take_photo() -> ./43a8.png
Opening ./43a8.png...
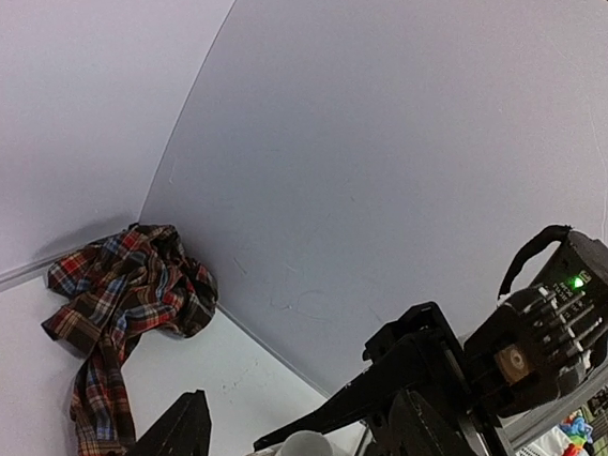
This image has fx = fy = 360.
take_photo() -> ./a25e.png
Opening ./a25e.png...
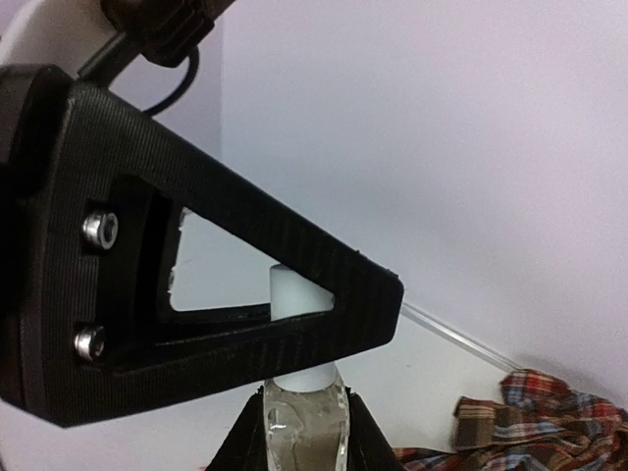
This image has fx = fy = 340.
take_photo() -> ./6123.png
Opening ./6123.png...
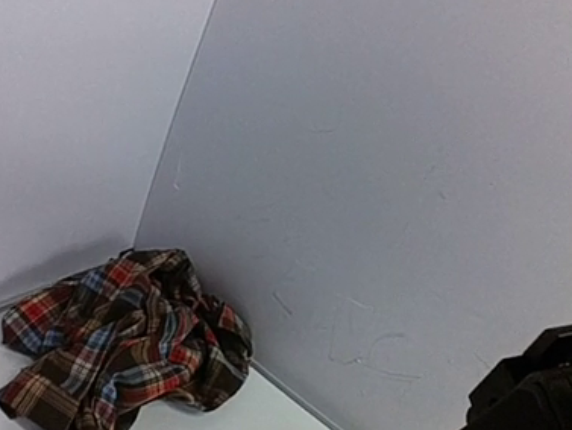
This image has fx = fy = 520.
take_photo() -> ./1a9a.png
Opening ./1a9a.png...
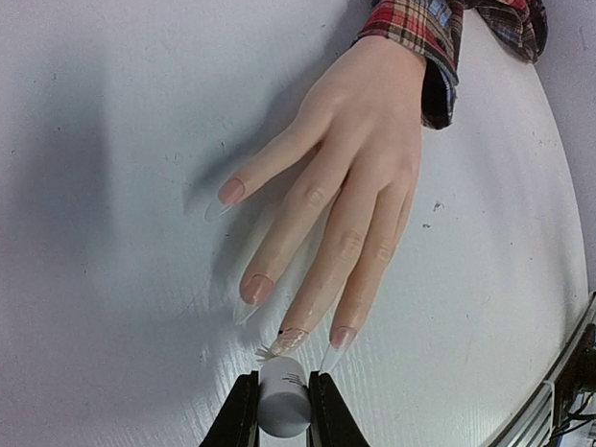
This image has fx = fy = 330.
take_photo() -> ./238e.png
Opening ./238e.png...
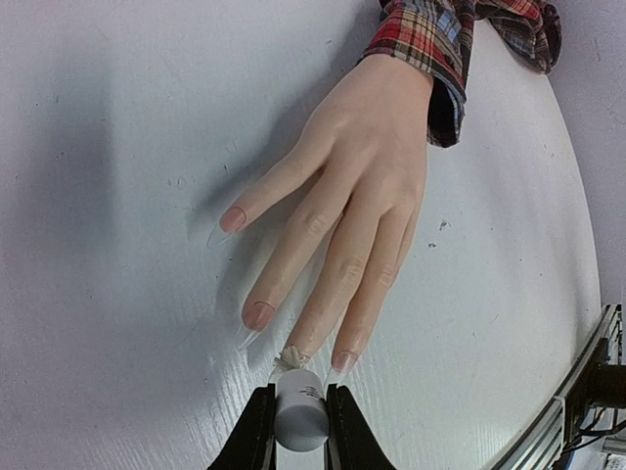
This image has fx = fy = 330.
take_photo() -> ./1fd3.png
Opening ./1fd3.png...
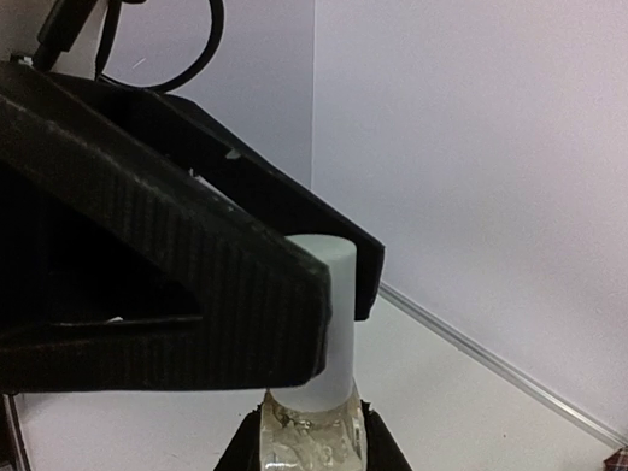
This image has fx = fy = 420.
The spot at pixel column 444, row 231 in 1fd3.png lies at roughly seventy-two centimetres from the camera.
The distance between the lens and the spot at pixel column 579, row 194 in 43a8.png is forty-eight centimetres.
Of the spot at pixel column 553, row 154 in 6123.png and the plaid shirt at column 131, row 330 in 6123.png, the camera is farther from the plaid shirt at column 131, row 330 in 6123.png.
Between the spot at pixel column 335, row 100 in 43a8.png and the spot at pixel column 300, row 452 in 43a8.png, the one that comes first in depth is the spot at pixel column 300, row 452 in 43a8.png.
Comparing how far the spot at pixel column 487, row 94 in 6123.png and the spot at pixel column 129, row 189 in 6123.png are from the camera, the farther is the spot at pixel column 129, row 189 in 6123.png.
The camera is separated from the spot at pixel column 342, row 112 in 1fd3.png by eighty-three centimetres.
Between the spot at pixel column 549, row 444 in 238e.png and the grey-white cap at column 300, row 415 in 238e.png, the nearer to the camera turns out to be the grey-white cap at column 300, row 415 in 238e.png.
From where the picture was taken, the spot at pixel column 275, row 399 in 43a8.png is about sixty-eight centimetres away.
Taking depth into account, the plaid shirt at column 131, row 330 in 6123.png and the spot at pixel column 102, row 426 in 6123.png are thirteen centimetres apart.
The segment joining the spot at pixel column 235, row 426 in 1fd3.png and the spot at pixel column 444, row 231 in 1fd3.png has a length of forty-eight centimetres.
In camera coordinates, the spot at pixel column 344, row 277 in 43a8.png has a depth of seventy centimetres.
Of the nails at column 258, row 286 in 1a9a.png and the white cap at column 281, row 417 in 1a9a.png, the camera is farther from the nails.
